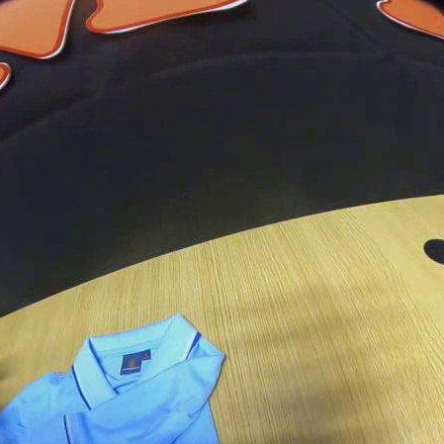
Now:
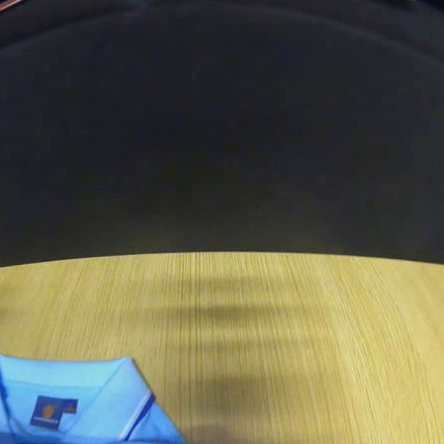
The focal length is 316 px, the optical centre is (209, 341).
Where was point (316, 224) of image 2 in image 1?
[287, 195]
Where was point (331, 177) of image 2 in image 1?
[276, 160]
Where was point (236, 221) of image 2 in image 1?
[228, 210]
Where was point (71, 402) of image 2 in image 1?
[146, 352]
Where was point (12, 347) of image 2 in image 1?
[98, 333]
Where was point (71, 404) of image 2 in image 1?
[146, 354]
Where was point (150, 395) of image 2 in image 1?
[197, 332]
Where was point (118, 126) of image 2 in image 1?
[121, 171]
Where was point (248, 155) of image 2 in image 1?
[213, 165]
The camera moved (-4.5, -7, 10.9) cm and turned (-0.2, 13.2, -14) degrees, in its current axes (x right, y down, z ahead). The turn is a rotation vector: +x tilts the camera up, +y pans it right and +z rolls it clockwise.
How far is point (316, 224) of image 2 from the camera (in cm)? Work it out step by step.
In image 1: (287, 195)
Lens distortion: too large to triangulate
Estimated depth ≈ 30.4 cm
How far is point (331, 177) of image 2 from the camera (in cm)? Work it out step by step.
In image 1: (276, 160)
Lens distortion: too large to triangulate
Estimated depth ≈ 23.7 cm
